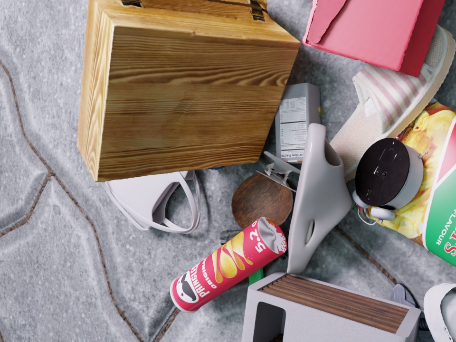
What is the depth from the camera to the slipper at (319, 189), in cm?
64.9
